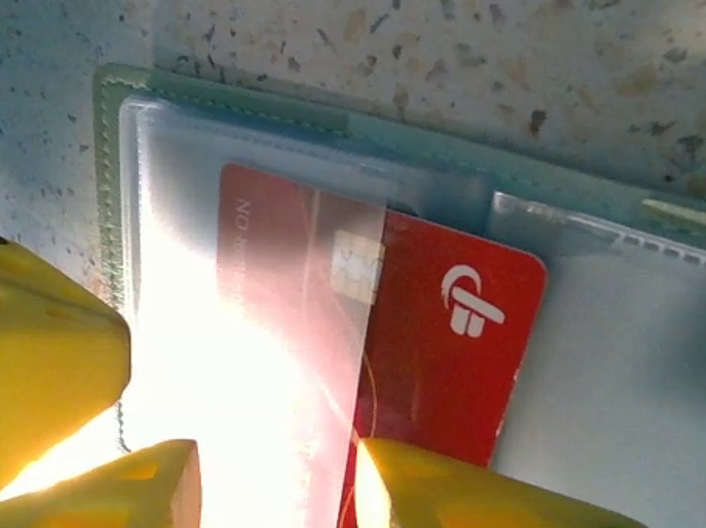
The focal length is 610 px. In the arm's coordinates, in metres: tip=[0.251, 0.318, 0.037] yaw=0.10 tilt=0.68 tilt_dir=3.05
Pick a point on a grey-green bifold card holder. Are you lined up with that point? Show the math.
Grey-green bifold card holder: pixel (635, 416)
Going straight down, the gripper lands at: (342, 413)
Offset right in the image ≈ 0.043 m
Offset up in the image ≈ 0.016 m
Image right, in the arm's axes = (cos(yaw), sin(yaw)) = (cos(0.10), sin(0.10)) = (0.995, 0.100)
Image up, in the arm's axes = (-sin(yaw), cos(yaw)) = (-0.100, 0.995)
Move = offset right × image right + offset up × image up = 0.043 × (0.995, 0.100) + 0.016 × (-0.100, 0.995) = (0.041, 0.020) m
New position = tip + move = (0.251, 0.318) + (0.041, 0.020) = (0.292, 0.338) m
Distance to move = √(0.041² + 0.020²) = 0.046 m
Lined up (within 0.02 m)? 0.046 ≥ 0.02, so no
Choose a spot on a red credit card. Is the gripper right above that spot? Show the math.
Red credit card: pixel (458, 295)
Going straight down, the gripper lands at: (342, 413)
Offset right in the image ≈ 0.019 m
Offset up in the image ≈ 0.027 m
Image right, in the arm's axes = (cos(yaw), sin(yaw)) = (cos(0.10), sin(0.10)) = (0.995, 0.100)
Image up, in the arm's axes = (-sin(yaw), cos(yaw)) = (-0.100, 0.995)
Move = offset right × image right + offset up × image up = 0.019 × (0.995, 0.100) + 0.027 × (-0.100, 0.995) = (0.016, 0.029) m
New position = tip + move = (0.251, 0.318) + (0.016, 0.029) = (0.267, 0.347) m
Distance to move = √(0.016² + 0.029²) = 0.033 m
Lined up (within 0.02 m)? 0.033 ≥ 0.02, so no
